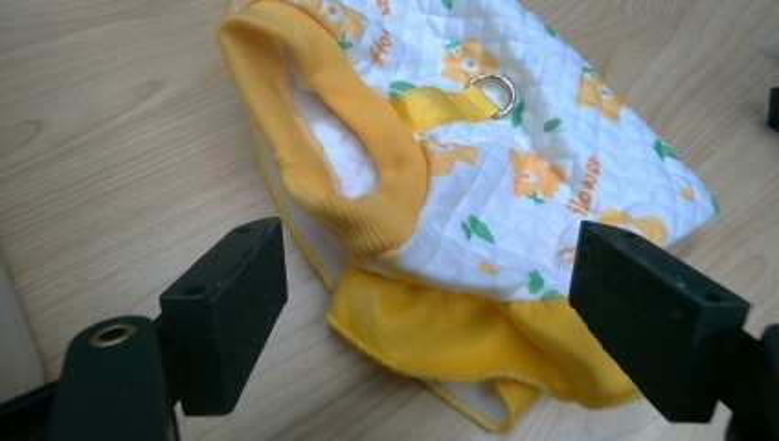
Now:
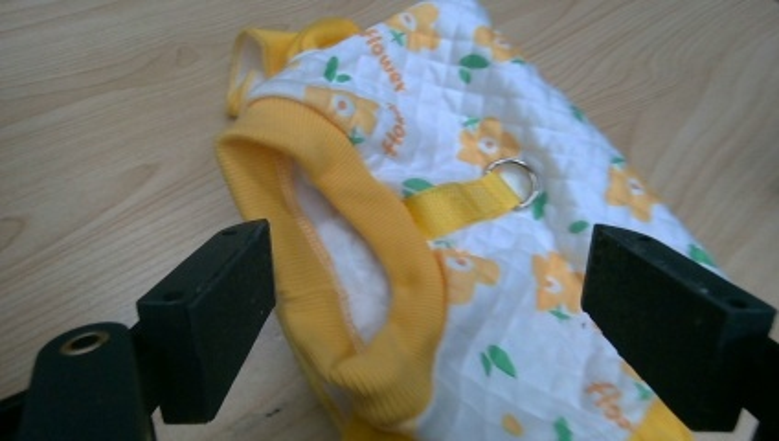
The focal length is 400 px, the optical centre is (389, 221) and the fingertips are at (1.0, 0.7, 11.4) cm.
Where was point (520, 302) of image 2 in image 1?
[499, 184]
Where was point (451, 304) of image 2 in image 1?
[433, 176]
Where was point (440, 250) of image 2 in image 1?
[424, 140]
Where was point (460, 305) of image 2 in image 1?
[441, 177]
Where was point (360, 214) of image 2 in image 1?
[350, 109]
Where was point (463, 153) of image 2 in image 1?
[447, 71]
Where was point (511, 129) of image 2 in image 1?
[490, 47]
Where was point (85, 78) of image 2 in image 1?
[94, 10]
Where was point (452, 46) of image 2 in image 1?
out of view
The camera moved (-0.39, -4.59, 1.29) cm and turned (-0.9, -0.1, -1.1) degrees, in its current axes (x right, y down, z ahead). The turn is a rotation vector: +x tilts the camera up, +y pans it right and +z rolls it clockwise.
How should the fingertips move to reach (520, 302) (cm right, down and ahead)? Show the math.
Same point in image 1: (499, 184)
Lens distortion: small
Without the rotation = (499, 184) rotated by (0.9, 0.1, 1.1) degrees = (501, 180)
Shift in y = 180 - 302 = -122 px
Pixels from centre = 180 - 221 = -41 px
Depth = (focal length * move down - pixels from centre * move ahead) / shift = (400 * (-4.59) - (-41) * 1.29) / (-122) = (-1836 - (-52.89)) / (-122) = -1783.11 / (-122) = 14.6 cm
Right of the camera = (x - centre x) * depth / focal length = (520 - 389) * 14.6 / 400 = 4.8 cm
Down from the camera = (y - centre y) * depth / focal length = (302 - 221) * 14.6 / 400 = 3.0 cm
From the fingertips = (right, down, depth) - fingertips = (4.8, 3.0, 14.6) - (1.0, 0.7, 11.4) = (3.8, 2.3, 3.2) cm
Between the fingers? no
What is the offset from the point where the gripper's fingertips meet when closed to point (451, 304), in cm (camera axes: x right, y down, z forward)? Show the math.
Same point in image 1: (433, 176)
Lens distortion: small
Without the rotation = (433, 176) rotated by (0.9, 0.1, 1.1) degrees = (435, 170)
Shift in y = 170 - 304 = -134 px
Pixels from centre = 170 - 221 = -51 px
Depth = (focal length * move down - pixels from centre * move ahead) / shift = (400 * (-4.59) - (-51) * 1.29) / (-134) = (-1836 - (-65.79)) / (-134) = -1770.21 / (-134) = 13.2 cm
Right of the camera = (x - centre x) * depth / focal length = (451 - 389) * 13.2 / 400 = 2.0 cm
Down from the camera = (y - centre y) * depth / focal length = (304 - 221) * 13.2 / 400 = 2.7 cm
From the fingertips = (right, down, depth) - fingertips = (2.0, 2.7, 13.2) - (1.0, 0.7, 11.4) = (1.0, 2.0, 1.8) cm
Between the fingers? no
